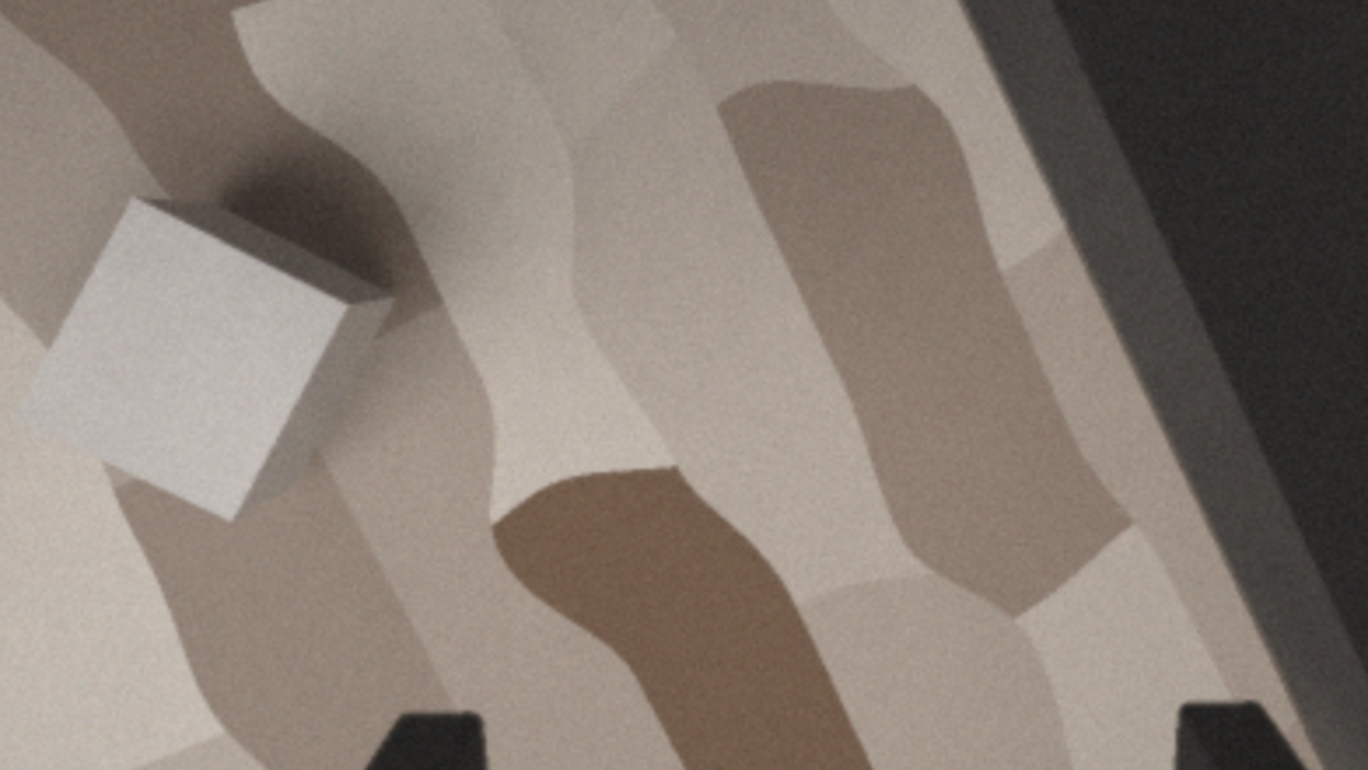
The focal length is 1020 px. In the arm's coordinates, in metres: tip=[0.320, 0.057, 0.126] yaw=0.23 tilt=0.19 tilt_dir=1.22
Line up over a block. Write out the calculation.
Block: at (204, 355)
Where the gripper would land: (774, 512)
Error right in the image ≈ -0.115 m
Error up in the image ≈ 0.044 m
Image right, in the arm's axes = (cos(yaw), sin(yaw)) = (cos(0.23), sin(0.23)) = (0.974, 0.228)
Image up, in the arm's axes = (-sin(yaw), cos(yaw)) = (-0.228, 0.974)
Move = error right × image right + error up × image up = -0.115 × (0.974, 0.228) + 0.044 × (-0.228, 0.974) = (-0.122, 0.017) m
Goal = tip + move = (0.320, 0.057) + (-0.122, 0.017) = (0.198, 0.074) m
Length of the move = √((-0.122)² + 0.017²) = 0.123 m
Lined up before the move (within 0.02 m)? 0.123 ≥ 0.02, so no
